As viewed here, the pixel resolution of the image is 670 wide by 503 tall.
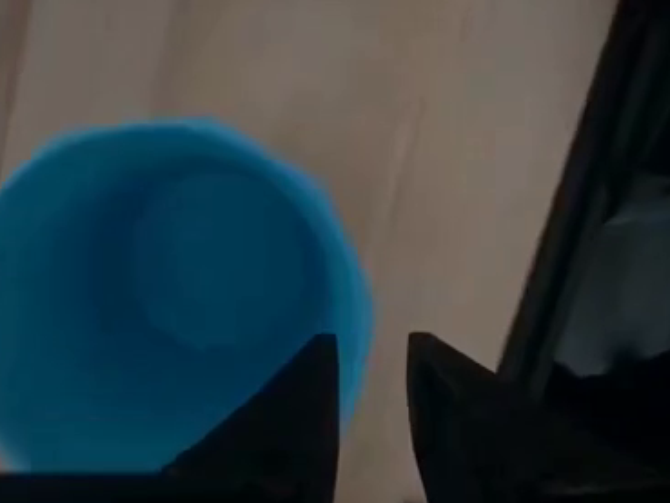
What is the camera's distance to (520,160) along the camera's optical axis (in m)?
0.22

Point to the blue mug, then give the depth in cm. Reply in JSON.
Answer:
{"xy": [149, 291], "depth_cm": 20.8}

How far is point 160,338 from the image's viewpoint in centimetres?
20.7

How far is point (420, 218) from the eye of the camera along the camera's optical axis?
223 millimetres

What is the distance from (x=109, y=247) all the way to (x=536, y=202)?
15.5 centimetres

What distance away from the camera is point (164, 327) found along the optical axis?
0.21 metres

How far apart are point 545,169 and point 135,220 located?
0.498 ft

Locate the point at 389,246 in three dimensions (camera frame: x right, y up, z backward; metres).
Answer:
(0.020, 0.002, -0.224)

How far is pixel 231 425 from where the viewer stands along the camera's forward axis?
6.9 cm

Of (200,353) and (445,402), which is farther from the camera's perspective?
(200,353)

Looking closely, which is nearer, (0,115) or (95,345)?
(95,345)

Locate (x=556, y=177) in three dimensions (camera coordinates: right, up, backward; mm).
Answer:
(84, 28, -224)

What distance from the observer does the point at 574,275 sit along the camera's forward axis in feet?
0.76

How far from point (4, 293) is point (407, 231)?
5.46 inches

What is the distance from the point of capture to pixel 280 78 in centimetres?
21.0

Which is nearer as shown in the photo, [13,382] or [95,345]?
[13,382]

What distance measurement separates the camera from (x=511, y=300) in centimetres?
23.1

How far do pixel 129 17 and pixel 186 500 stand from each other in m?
0.20
